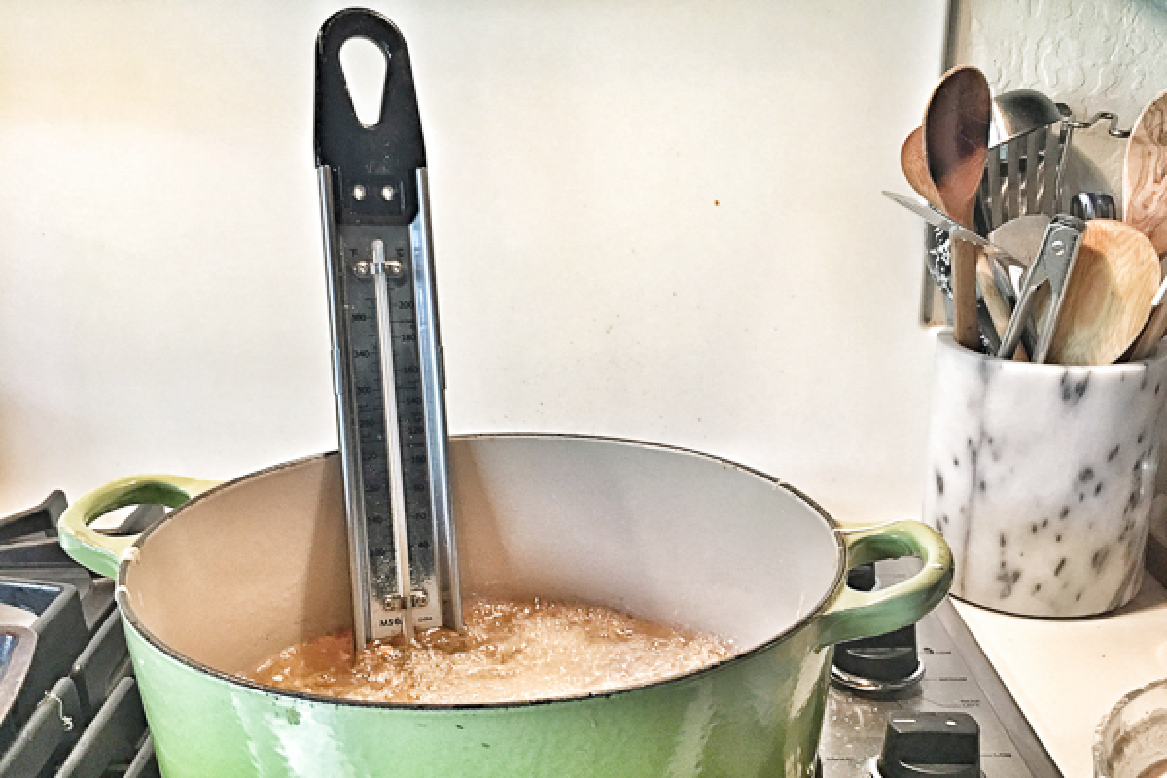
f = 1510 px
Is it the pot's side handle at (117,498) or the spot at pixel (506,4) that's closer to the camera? the pot's side handle at (117,498)
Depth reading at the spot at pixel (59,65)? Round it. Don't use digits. eighty-four centimetres
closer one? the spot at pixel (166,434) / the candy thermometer the candy thermometer
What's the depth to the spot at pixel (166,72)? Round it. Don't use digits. eighty-four centimetres
